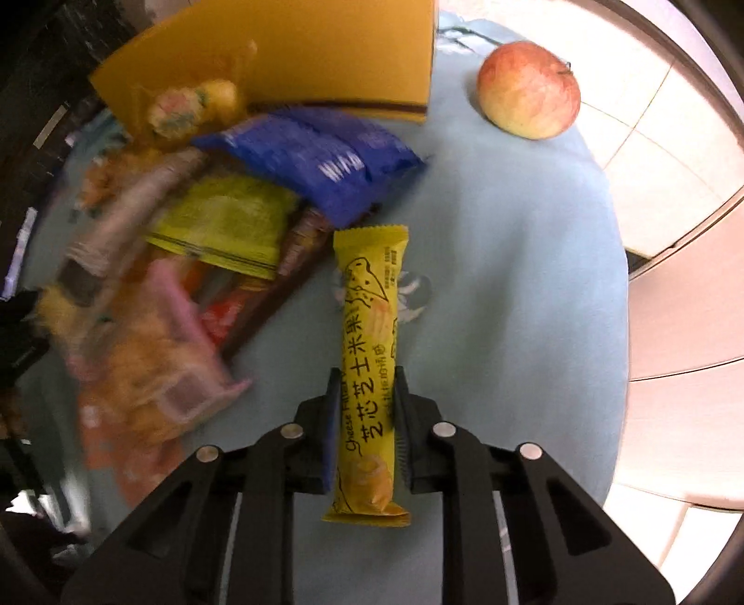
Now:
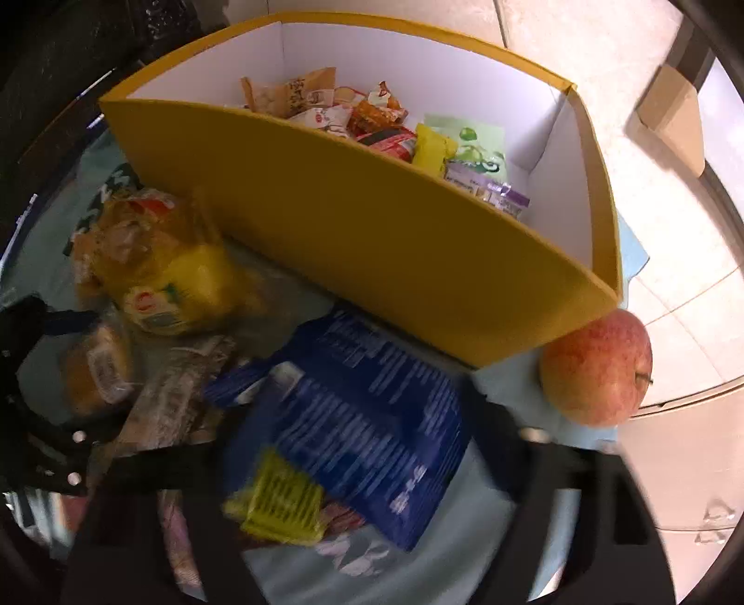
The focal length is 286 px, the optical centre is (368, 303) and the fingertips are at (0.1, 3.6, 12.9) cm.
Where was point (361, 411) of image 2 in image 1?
[308, 124]
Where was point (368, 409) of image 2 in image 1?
[313, 123]
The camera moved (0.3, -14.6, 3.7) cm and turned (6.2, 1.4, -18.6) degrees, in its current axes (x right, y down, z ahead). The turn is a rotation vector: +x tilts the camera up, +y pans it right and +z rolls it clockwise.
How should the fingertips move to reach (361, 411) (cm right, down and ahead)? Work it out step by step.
Same point in image 1: (308, 124)
Lens distortion: too large to triangulate
Depth ~ 11.7 cm
Right of the camera ~ -0.3 cm
Down from the camera ~ 4.6 cm
From the fingertips = (right, down, depth) - fingertips = (-0.3, 4.6, 11.7) - (0.1, 3.6, 12.9) = (-0.4, 1.0, -1.2) cm
Would the fingertips close on that exact spot? yes
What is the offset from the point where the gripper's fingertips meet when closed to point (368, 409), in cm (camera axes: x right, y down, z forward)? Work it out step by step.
Same point in image 1: (313, 123)
Lens distortion: too large to triangulate
Depth ~ 11.9 cm
Right of the camera ~ 0.0 cm
Down from the camera ~ 4.6 cm
From the fingertips = (right, down, depth) - fingertips = (0.0, 4.6, 11.9) - (0.1, 3.6, 12.9) = (-0.1, 1.0, -1.0) cm
Would the fingertips close on that exact spot? yes
